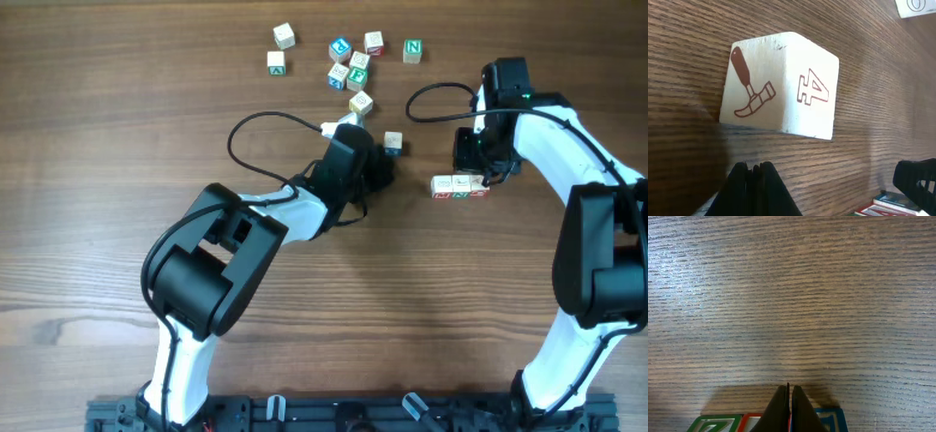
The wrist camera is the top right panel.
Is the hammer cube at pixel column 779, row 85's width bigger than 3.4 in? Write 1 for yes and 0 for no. 0
